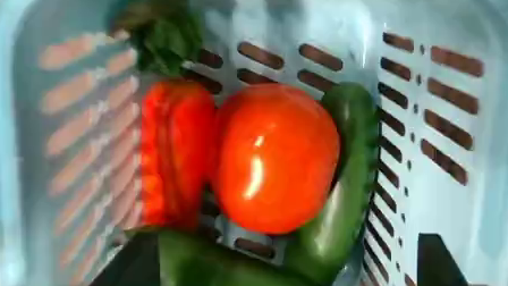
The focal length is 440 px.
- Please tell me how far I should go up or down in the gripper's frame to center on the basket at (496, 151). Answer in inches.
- 0.9 inches up
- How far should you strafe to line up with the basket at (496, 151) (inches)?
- 3.3 inches to the right
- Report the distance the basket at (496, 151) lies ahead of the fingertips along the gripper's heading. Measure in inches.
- 1.1 inches
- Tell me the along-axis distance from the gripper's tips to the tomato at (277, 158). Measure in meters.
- 0.086 meters
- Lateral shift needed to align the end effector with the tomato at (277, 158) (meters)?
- 0.013 meters to the left
